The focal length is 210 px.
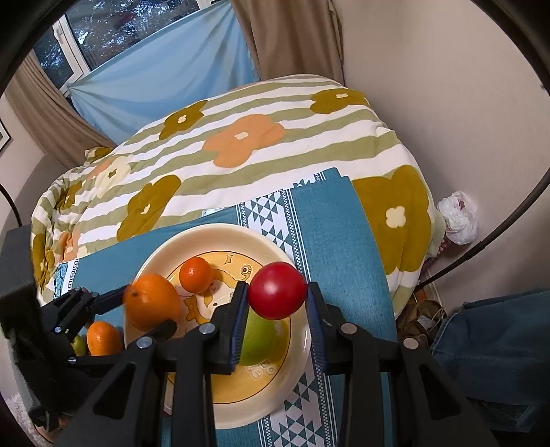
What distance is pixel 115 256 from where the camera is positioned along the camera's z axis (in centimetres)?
27.6

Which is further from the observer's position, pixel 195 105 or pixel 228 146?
pixel 195 105

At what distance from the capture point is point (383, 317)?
15.6 cm

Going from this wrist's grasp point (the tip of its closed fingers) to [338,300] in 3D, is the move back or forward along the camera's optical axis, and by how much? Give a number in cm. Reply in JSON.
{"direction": "forward", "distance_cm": 4.8}

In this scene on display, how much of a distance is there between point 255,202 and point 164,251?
0.401ft

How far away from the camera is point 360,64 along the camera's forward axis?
70.9 cm

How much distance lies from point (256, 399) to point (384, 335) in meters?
0.120

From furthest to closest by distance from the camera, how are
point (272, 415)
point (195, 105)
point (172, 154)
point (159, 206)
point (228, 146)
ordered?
point (195, 105) → point (172, 154) → point (228, 146) → point (159, 206) → point (272, 415)

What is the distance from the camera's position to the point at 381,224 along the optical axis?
397 mm

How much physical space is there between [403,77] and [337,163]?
1.622ft

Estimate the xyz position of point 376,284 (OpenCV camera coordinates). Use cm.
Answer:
(9.2, 4.4, 17.2)

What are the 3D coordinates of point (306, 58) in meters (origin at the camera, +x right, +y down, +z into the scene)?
(0.182, -1.047, 0.915)

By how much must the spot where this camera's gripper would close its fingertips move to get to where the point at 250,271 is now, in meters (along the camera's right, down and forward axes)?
(-0.026, -0.001, 0.079)

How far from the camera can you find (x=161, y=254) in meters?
0.213

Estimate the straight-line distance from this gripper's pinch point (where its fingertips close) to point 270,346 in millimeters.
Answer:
48

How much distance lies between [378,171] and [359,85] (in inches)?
29.11

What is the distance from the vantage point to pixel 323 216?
22.3 centimetres

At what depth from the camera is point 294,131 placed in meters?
0.616

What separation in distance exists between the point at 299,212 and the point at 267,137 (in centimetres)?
49.1

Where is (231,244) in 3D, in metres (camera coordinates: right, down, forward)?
(-0.045, 0.010, 0.215)

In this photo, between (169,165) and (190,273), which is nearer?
(190,273)

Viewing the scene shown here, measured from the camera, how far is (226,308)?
0.093 meters

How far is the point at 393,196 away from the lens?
0.406 metres

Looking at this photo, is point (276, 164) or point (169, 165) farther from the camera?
point (169, 165)

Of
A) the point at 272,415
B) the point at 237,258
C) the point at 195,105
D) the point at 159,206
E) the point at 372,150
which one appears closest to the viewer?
the point at 272,415

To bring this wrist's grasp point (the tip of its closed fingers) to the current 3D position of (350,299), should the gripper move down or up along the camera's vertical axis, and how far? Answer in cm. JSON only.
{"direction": "down", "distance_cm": 2.1}

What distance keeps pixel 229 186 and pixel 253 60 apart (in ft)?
3.219
